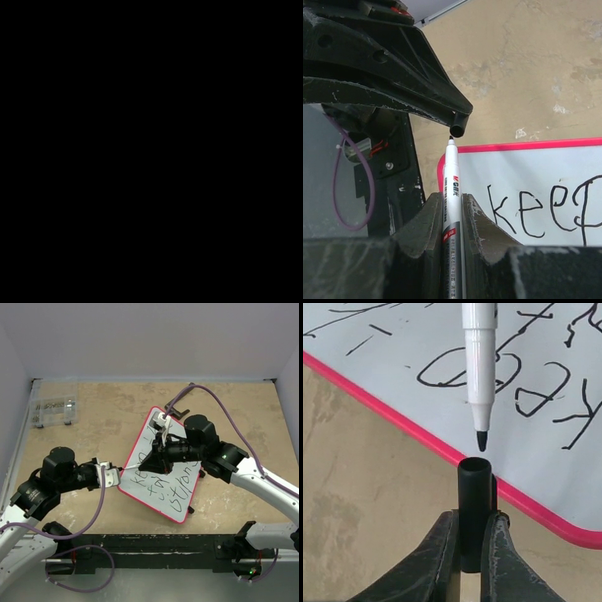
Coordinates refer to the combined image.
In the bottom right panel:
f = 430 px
**Looking at the picture, what's the actual width of the black cap at (475, 481)?**
Just about 10 mm.

**the depth at the table at (318, 512)?**
About 484 mm.

**Distance between the black cap at (475, 481) and the table at (318, 512) please**
Estimated: 407 mm.

